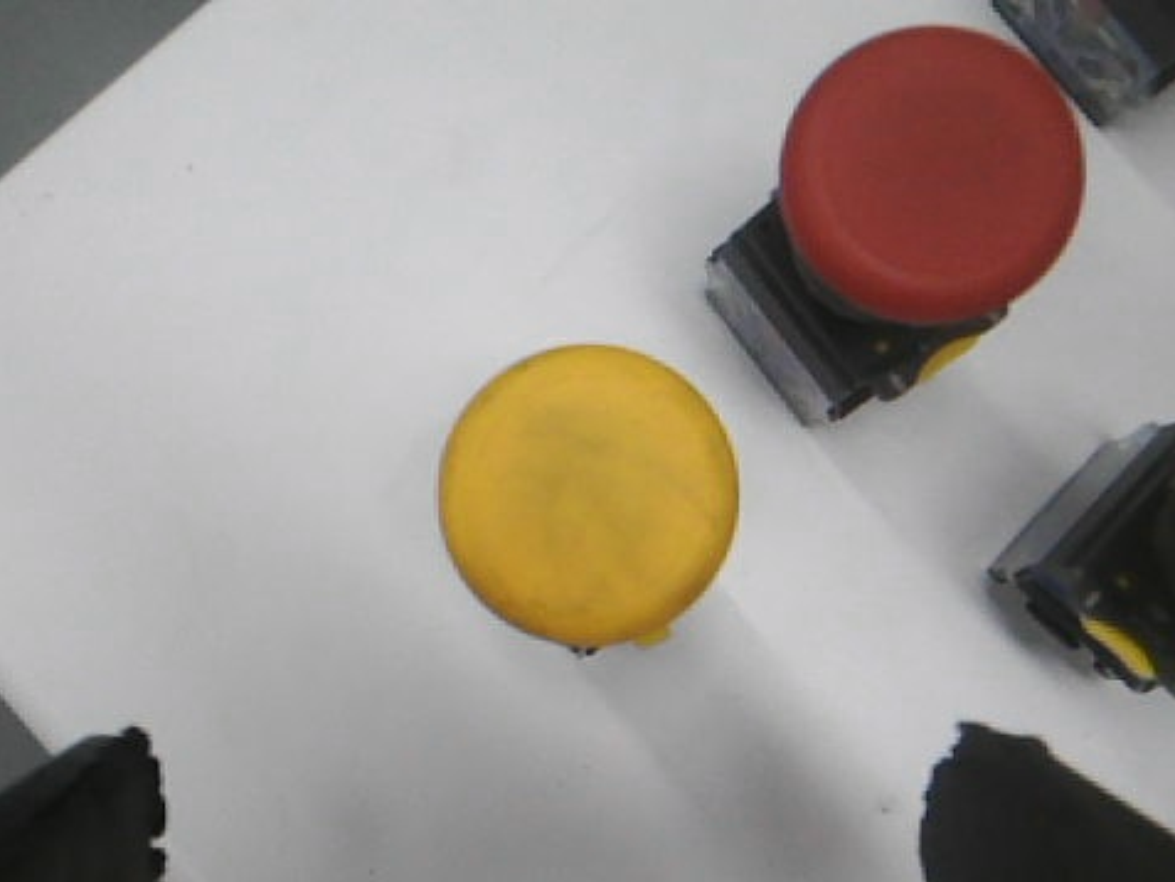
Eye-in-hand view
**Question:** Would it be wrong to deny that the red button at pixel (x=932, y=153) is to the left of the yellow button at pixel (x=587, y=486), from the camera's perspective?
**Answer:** No

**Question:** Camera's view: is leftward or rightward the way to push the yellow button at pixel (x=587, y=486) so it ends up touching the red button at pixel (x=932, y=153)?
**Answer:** Rightward

